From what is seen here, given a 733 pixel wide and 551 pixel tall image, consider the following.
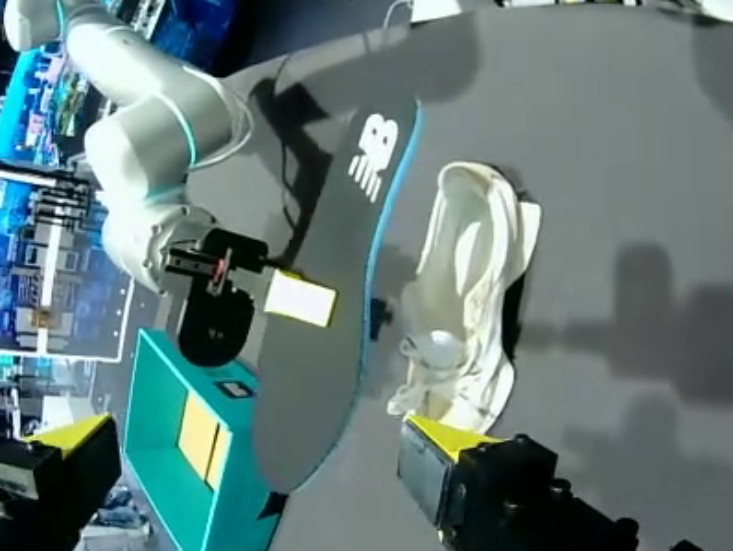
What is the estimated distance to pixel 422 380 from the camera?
13.63 inches

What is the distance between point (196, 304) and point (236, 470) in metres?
0.290

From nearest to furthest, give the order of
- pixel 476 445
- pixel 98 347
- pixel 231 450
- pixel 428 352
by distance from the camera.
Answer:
pixel 476 445 < pixel 428 352 < pixel 231 450 < pixel 98 347

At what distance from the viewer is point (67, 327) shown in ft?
13.081

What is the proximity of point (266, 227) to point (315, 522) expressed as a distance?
0.497 metres

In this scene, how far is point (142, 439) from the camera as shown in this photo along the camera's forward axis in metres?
0.691

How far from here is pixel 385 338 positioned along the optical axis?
48.4 cm

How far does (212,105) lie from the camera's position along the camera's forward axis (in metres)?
0.376

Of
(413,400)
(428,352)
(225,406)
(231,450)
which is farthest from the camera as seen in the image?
(225,406)

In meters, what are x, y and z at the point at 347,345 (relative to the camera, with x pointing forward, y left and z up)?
(0.209, 0.010, -0.038)

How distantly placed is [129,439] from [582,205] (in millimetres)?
888

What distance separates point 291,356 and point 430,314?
0.152 meters

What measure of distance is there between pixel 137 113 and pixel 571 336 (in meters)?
0.491

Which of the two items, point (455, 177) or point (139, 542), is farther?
point (139, 542)

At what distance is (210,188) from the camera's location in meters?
0.817

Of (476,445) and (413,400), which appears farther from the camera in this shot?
(413,400)

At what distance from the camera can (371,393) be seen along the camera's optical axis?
48.3cm

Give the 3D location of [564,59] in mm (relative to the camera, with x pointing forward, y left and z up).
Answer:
(363, -247, 244)

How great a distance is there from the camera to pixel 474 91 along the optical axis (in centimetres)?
44.0

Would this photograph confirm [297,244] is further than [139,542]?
No

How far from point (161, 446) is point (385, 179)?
821 mm

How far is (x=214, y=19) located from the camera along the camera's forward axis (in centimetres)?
210.2

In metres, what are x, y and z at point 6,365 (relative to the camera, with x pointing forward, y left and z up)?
(3.494, 4.776, -1.260)
